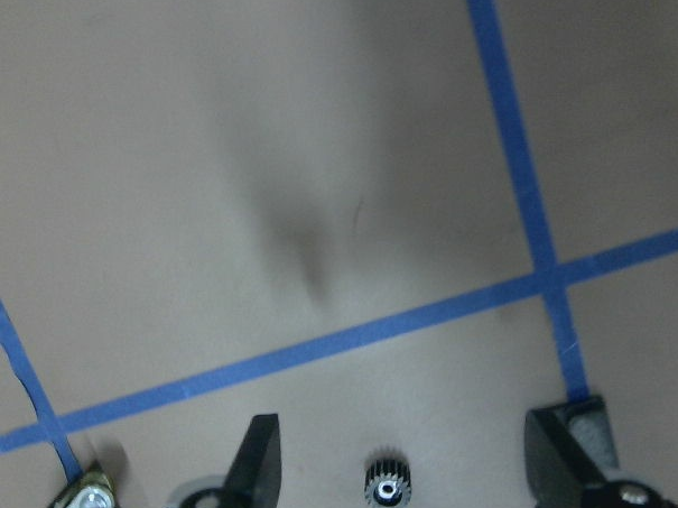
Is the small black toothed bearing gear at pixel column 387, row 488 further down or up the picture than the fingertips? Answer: Down
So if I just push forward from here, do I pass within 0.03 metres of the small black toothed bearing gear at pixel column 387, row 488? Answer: No
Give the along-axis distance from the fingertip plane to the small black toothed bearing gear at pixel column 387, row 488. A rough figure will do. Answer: 0.09 metres
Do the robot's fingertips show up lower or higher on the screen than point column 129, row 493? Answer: Higher
